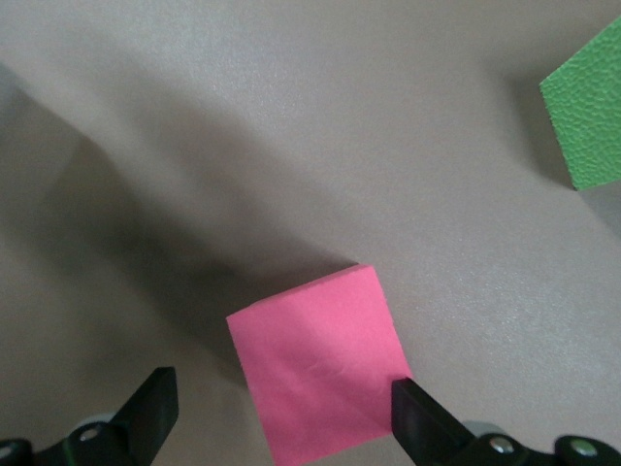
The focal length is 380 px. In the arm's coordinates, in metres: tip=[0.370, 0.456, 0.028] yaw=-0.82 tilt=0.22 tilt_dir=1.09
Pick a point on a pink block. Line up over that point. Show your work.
Pink block: at (320, 349)
Where the gripper would land: (287, 371)
Offset right in the picture: about 0.016 m
Offset up in the picture: about 0.015 m
Picture right, in the arm's axes = (cos(yaw), sin(yaw)) = (cos(-0.82), sin(-0.82)) = (0.682, -0.731)
Picture up, in the arm's axes = (-sin(yaw), cos(yaw)) = (0.731, 0.682)
Move = offset right * picture right + offset up * picture up = 0.016 * (0.682, -0.731) + 0.015 * (0.731, 0.682) = (0.022, -0.001) m
Target = tip + move = (0.370, 0.456) + (0.022, -0.001) = (0.392, 0.455) m
Length of the move = sqrt(0.022^2 + (-0.001)^2) = 0.022 m
Lined up to begin with (within 0.02 m)? 0.022 >= 0.02, so no
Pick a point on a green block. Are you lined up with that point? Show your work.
Green block: at (580, 92)
Where the gripper would land: (287, 371)
Offset right in the picture: about 0.134 m
Offset up in the picture: about 0.122 m
Picture right, in the arm's axes = (cos(yaw), sin(yaw)) = (cos(-0.82), sin(-0.82)) = (0.682, -0.731)
Picture up, in the arm's axes = (-sin(yaw), cos(yaw)) = (0.731, 0.682)
Move = offset right * picture right + offset up * picture up = 0.134 * (0.682, -0.731) + 0.122 * (0.731, 0.682) = (0.181, -0.015) m
Target = tip + move = (0.370, 0.456) + (0.181, -0.015) = (0.551, 0.441) m
Length of the move = sqrt(0.181^2 + (-0.015)^2) = 0.182 m
Lined up (within 0.02 m)? 0.182 >= 0.02, so no
